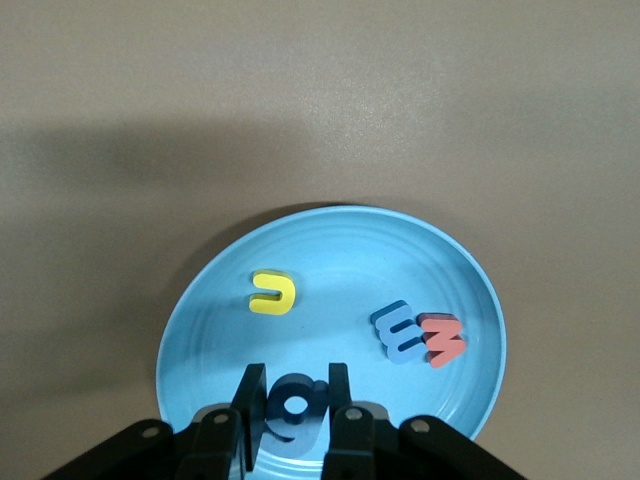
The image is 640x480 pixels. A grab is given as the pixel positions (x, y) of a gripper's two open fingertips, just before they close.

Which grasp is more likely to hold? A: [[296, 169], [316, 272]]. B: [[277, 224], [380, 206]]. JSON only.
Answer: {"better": "A", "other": "too_narrow"}

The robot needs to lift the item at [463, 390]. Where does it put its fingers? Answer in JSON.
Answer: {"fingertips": [[353, 253], [363, 181]]}

